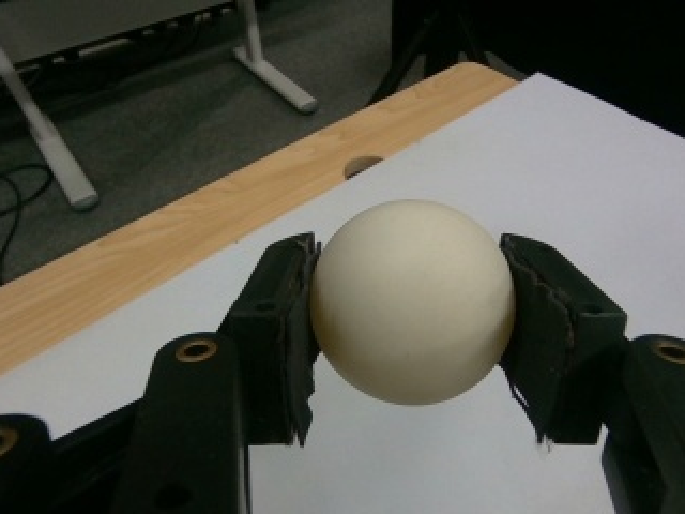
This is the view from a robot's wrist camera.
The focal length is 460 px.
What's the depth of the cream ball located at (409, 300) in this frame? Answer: 83 mm.
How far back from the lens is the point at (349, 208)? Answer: It's roughly 384 mm from the lens.
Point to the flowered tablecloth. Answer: I don't see any flowered tablecloth in this image.
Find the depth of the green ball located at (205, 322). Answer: There isn't a green ball in this view.
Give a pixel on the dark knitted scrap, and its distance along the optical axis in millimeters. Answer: The camera can't see the dark knitted scrap from here.
